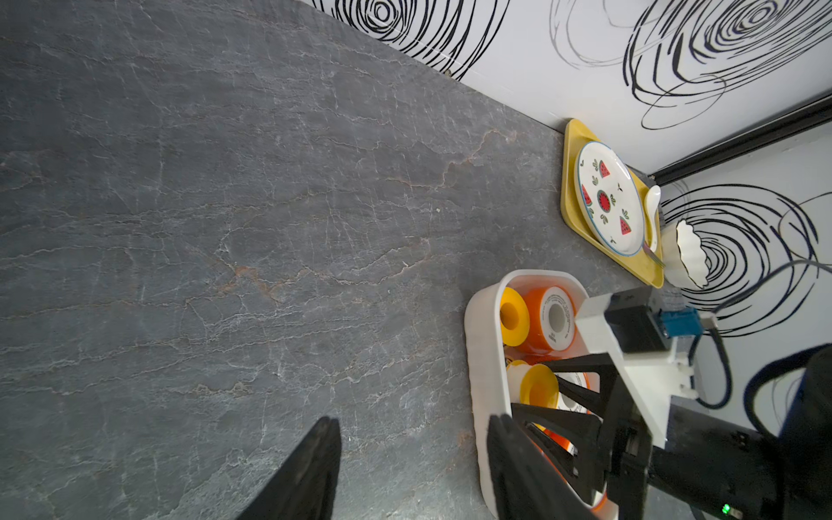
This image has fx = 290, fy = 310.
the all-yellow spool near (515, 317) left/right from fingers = 111 millimeters to the right
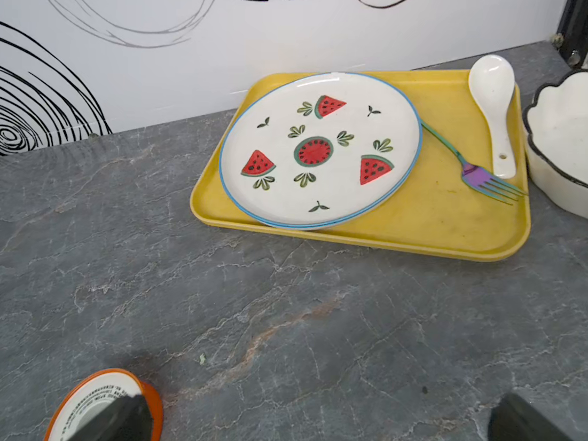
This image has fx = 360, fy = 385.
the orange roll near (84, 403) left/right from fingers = 164 millimeters to the left
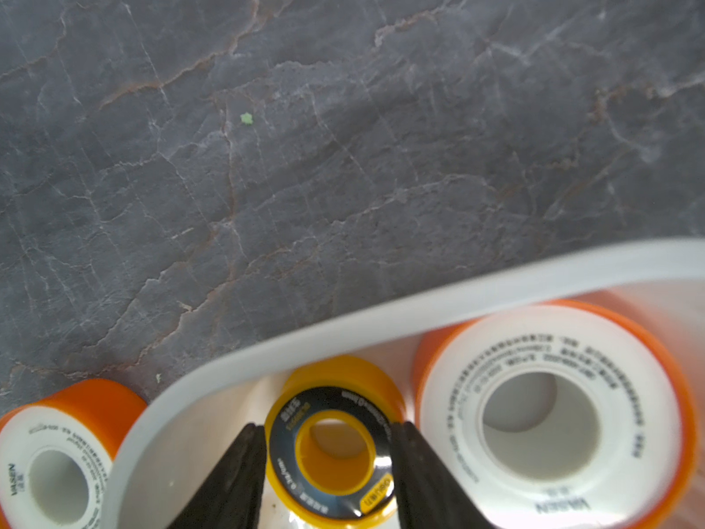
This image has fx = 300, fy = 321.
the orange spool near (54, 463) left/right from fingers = 126 millimeters to the left
